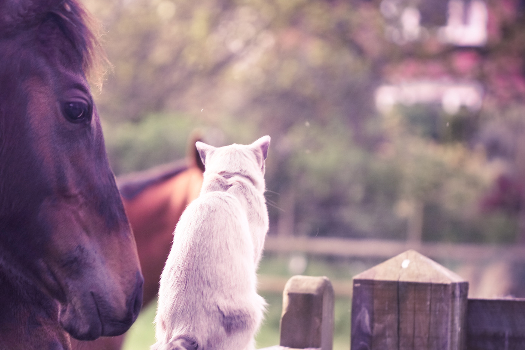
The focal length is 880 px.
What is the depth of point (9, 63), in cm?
136.2
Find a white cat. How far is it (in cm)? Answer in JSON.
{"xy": [216, 269], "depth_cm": 123.5}
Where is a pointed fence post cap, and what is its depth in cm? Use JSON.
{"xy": [410, 270], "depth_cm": 148.4}
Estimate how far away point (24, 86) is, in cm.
136.4
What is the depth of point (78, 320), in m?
1.317
